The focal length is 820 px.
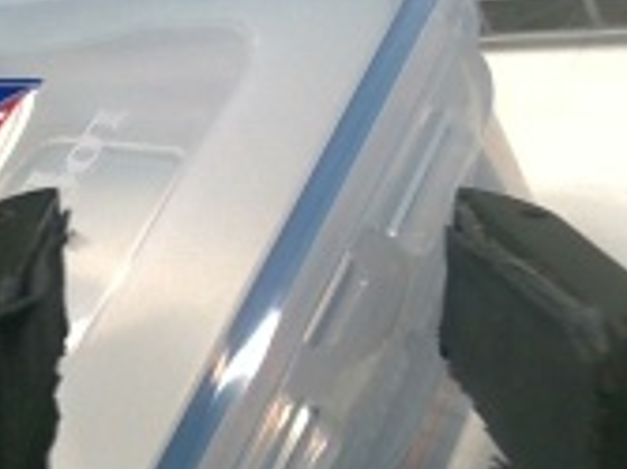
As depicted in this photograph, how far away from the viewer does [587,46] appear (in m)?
0.449

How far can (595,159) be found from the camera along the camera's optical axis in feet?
1.352

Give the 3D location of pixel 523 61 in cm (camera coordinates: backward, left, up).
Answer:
(-46.3, -11.2, 9.4)

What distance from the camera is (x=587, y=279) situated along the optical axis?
0.086m

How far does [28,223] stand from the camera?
8.7 cm

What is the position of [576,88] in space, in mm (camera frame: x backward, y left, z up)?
(-439, -132, 75)

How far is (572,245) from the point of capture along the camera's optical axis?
0.095m

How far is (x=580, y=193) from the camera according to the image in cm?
40.6

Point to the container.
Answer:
[182,151]

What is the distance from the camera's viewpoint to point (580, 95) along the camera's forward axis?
17.11 inches

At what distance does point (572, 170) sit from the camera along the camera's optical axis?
0.414 m
